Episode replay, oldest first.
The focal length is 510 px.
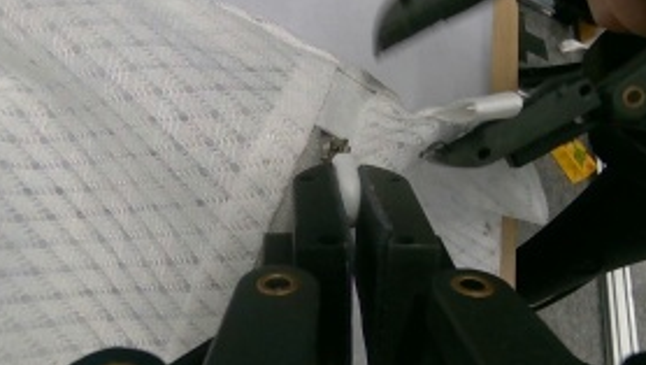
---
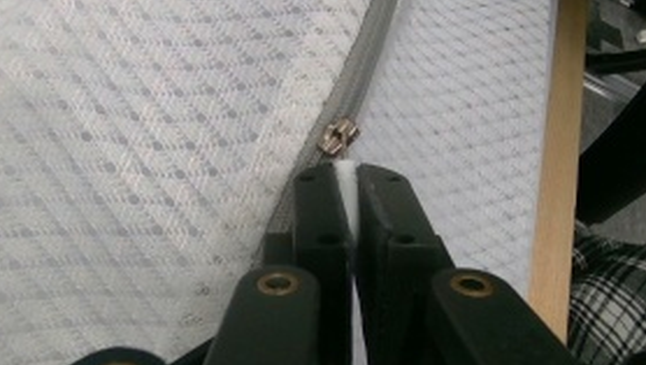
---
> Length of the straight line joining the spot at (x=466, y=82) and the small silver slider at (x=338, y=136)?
about 6.5cm
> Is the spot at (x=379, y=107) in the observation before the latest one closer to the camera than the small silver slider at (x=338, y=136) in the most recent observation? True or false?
true
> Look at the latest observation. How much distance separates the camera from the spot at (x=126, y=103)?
about 15.2cm
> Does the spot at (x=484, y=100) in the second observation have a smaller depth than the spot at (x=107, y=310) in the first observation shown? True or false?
false
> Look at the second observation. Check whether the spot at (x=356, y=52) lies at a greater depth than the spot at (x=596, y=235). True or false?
false
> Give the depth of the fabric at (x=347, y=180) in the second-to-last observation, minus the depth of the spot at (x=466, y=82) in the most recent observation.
-9.3cm
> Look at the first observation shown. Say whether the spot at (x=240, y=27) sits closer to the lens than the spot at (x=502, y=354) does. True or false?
false
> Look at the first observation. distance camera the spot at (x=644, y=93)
about 13.7cm
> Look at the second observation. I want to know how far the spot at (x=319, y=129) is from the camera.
about 16.9cm
